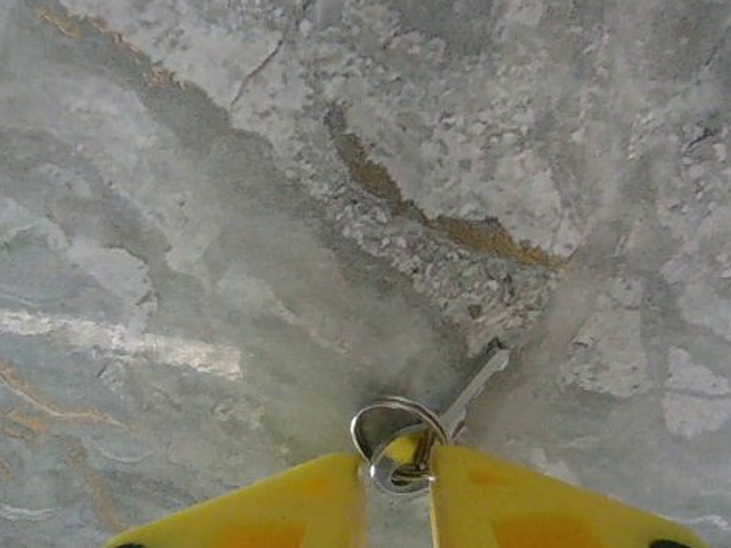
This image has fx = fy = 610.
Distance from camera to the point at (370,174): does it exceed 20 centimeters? No.
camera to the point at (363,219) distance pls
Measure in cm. 8.7
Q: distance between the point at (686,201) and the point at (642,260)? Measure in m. 0.010
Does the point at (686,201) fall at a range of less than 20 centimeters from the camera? Yes.
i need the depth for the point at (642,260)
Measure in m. 0.088
